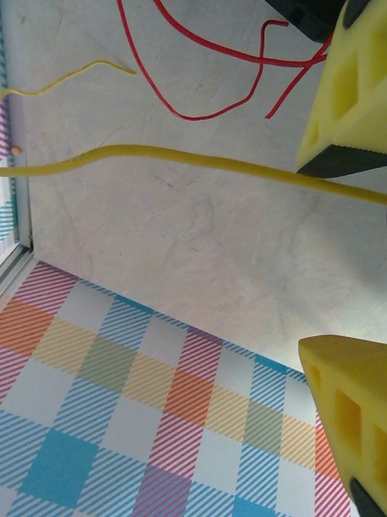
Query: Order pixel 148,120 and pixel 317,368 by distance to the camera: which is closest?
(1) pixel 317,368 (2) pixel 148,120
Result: (1) pixel 317,368
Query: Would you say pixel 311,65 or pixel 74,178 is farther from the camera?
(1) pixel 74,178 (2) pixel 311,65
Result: (1) pixel 74,178
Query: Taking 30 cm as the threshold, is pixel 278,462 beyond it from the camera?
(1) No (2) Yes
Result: (2) Yes
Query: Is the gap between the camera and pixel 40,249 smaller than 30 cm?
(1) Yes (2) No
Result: (2) No
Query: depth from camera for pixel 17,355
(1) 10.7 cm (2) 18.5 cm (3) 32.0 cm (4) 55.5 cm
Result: (4) 55.5 cm
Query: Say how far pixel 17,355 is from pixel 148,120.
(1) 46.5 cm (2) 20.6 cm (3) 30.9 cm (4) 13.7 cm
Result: (1) 46.5 cm
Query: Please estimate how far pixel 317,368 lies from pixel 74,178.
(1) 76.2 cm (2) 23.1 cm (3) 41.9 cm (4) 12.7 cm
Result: (3) 41.9 cm
